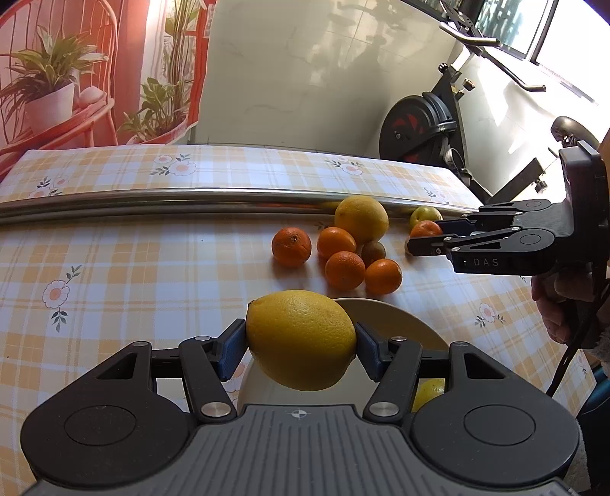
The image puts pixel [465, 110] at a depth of 110.3cm.
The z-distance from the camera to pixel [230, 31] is 90.3cm.
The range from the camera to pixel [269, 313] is 12.6cm.
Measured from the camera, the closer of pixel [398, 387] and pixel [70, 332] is pixel [398, 387].
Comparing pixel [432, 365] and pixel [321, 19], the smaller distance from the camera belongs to pixel [432, 365].
